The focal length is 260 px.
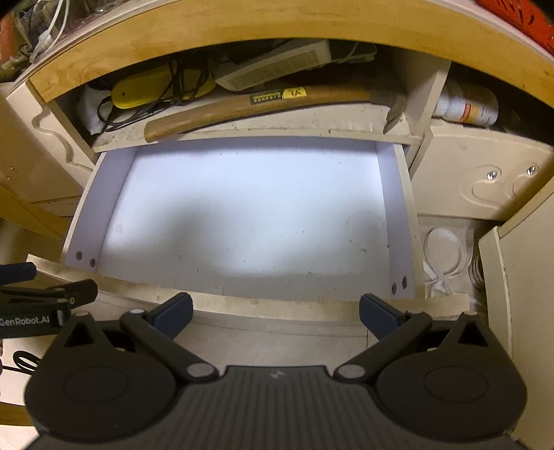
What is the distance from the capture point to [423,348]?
3.01 inches

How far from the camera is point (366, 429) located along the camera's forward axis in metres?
0.036

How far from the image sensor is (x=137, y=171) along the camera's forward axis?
1.243 feet

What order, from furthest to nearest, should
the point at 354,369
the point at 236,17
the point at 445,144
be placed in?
the point at 445,144 → the point at 236,17 → the point at 354,369

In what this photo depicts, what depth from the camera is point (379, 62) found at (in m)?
0.277

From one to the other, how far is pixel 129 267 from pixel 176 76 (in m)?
0.264

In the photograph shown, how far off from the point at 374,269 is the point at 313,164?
0.167m

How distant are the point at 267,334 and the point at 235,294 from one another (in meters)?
0.109

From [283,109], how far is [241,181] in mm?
117

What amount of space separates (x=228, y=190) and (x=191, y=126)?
105mm

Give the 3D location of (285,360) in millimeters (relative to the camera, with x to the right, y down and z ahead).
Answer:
(14, 180, 337)

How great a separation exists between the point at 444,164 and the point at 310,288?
0.216 meters

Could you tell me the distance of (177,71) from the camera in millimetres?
267

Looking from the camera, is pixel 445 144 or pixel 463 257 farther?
pixel 463 257

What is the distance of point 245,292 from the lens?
0.948ft

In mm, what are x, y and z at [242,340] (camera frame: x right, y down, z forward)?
(-50, 156, 355)

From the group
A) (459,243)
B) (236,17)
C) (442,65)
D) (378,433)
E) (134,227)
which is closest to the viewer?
(378,433)

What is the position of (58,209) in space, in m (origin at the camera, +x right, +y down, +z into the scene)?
(-0.532, -0.061, 0.460)

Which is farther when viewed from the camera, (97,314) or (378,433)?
(97,314)

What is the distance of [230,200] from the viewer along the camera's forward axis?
0.339 m

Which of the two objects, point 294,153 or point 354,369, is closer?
point 354,369

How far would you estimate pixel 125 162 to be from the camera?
36.7 centimetres

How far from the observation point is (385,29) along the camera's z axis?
0.135 metres
